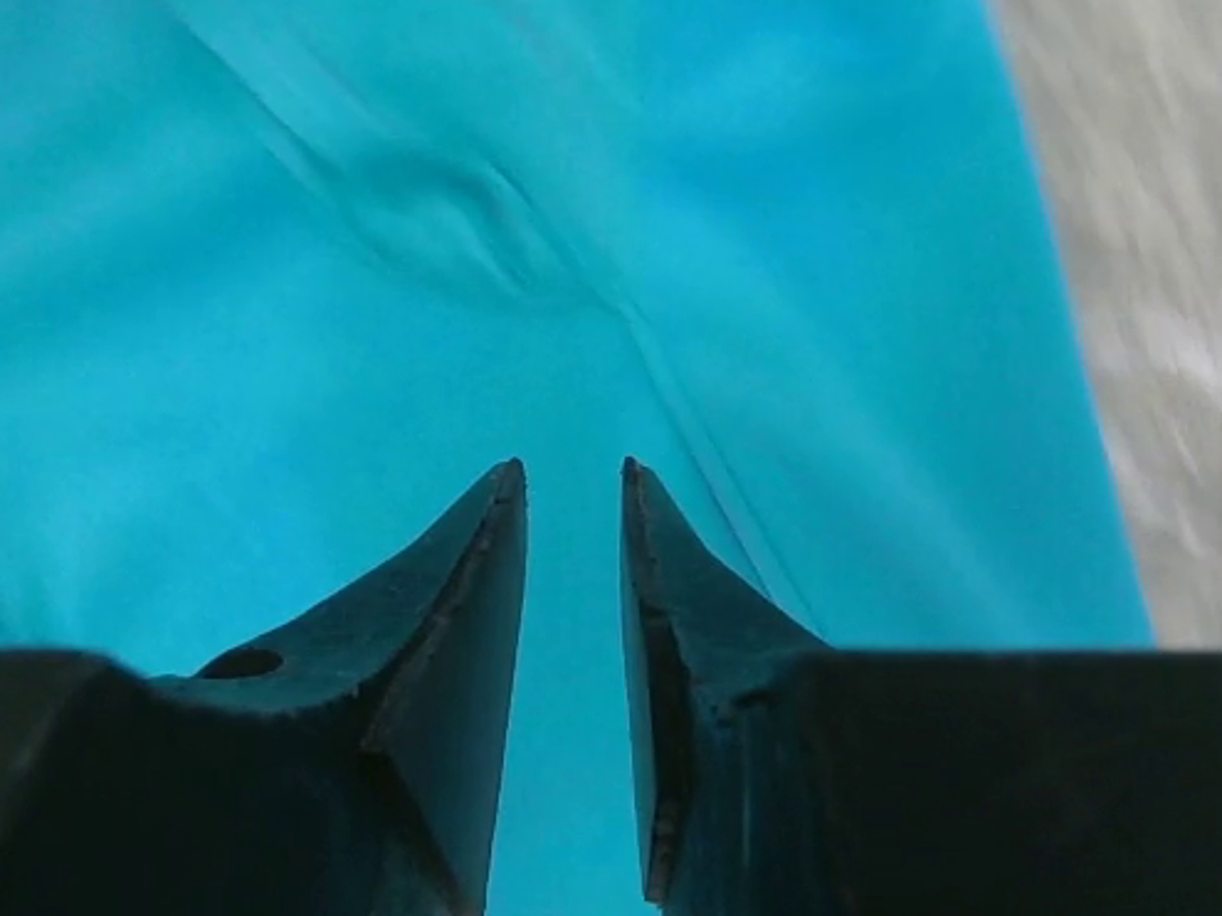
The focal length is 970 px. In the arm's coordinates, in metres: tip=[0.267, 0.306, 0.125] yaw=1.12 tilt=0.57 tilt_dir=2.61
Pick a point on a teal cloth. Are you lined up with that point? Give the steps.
Teal cloth: pixel (292, 151)
Where the gripper would land: (567, 312)
Error right in the image: about -0.068 m
Error up in the image: about 0.042 m
Image right, in the arm's axes = (cos(yaw), sin(yaw)) = (cos(1.12), sin(1.12)) = (0.436, 0.900)
Image up, in the arm's axes = (-sin(yaw), cos(yaw)) = (-0.900, 0.436)
Move = error right * image right + error up * image up = -0.068 * (0.436, 0.900) + 0.042 * (-0.900, 0.436) = (-0.067, -0.043) m
Goal = tip + move = (0.267, 0.306) + (-0.067, -0.043) = (0.200, 0.263) m
Distance to move = sqrt((-0.067)^2 + (-0.043)^2) = 0.080 m
Lined up (within 0.02 m)? 0.080 >= 0.02, so no
